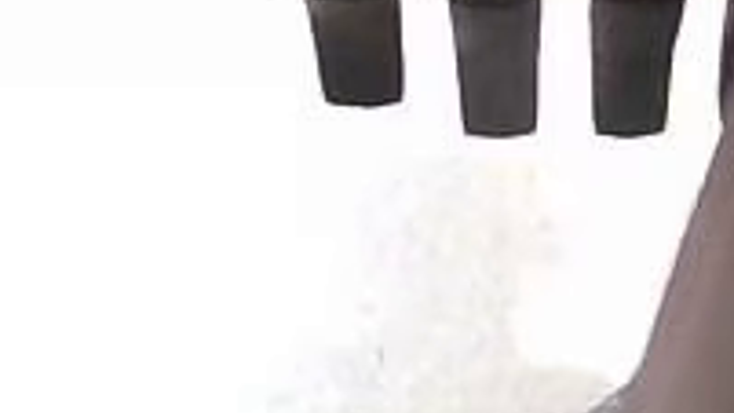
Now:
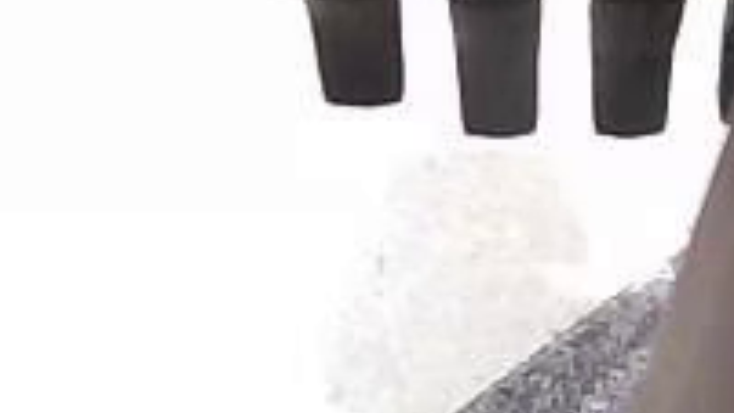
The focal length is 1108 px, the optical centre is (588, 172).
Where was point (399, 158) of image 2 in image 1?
[397, 253]
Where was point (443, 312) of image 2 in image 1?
[439, 410]
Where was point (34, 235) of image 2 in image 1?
[29, 330]
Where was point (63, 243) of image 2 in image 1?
[58, 338]
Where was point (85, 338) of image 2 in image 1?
out of view
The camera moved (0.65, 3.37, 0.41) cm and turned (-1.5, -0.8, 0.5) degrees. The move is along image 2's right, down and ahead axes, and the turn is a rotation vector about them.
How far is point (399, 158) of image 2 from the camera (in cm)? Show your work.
Same point in image 1: (397, 253)
Lens distortion: small
Corrected for the turn = (397, 253) rotated by (1.5, 0.8, -0.5) degrees = (414, 225)
Disparity in y = 225 - 158 = 67 px
Pixels from centre = 225 - 172 = 53 px
Depth = (focal length * move down - pixels from centre * move ahead) / disparity = (1108 * 3.37 - 53 * 0.41) / 67 = (3733.96 - 21.73) / 67 = 3712.23 / 67 = 55.4 cm
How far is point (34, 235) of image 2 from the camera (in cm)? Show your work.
Same point in image 1: (29, 330)
Lens distortion: small
Corrected for the turn = (29, 330) rotated by (1.5, 0.8, -0.5) degrees = (51, 304)
Disparity in y = 304 - 235 = 69 px
Pixels from centre = 304 - 172 = 132 px
Depth = (focal length * move down - pixels from centre * move ahead) / disparity = (1108 * 3.37 - 132 * 0.41) / 69 = (3733.96 - 54.12) / 69 = 3679.84 / 69 = 53.3 cm
